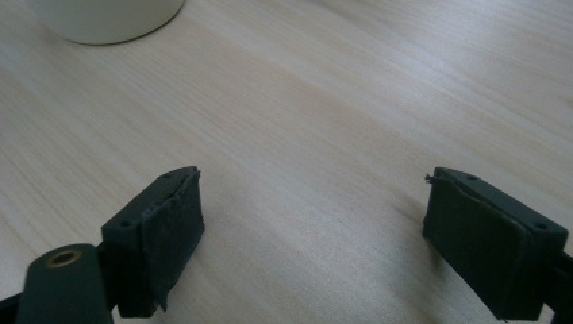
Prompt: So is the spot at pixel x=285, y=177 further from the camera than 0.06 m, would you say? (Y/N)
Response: Y.

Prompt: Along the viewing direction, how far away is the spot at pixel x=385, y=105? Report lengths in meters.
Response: Its depth is about 0.130 m.

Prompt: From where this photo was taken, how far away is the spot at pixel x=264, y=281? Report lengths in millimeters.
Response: The camera is 95 mm from the spot at pixel x=264, y=281.

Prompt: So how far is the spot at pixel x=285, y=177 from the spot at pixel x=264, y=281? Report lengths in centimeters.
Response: Approximately 3.8 cm.

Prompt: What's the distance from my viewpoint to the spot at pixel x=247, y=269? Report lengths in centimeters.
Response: Looks like 9.7 cm.

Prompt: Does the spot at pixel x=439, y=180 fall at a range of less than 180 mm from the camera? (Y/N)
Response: Y.

